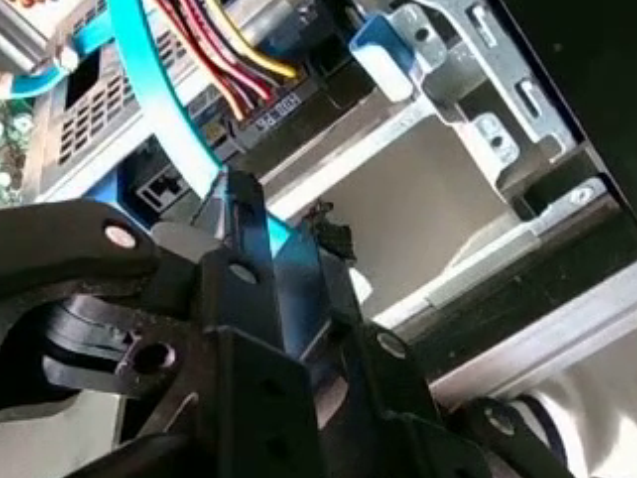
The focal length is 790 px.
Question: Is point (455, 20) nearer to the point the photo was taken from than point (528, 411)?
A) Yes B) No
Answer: A) Yes

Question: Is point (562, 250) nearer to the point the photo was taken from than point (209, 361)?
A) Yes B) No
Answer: B) No

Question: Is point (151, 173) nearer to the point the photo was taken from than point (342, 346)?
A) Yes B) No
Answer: B) No

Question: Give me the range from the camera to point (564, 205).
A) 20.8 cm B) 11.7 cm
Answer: A) 20.8 cm

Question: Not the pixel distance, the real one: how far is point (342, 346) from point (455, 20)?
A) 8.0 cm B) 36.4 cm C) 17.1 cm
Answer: A) 8.0 cm

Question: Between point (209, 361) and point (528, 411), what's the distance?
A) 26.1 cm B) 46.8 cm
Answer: B) 46.8 cm

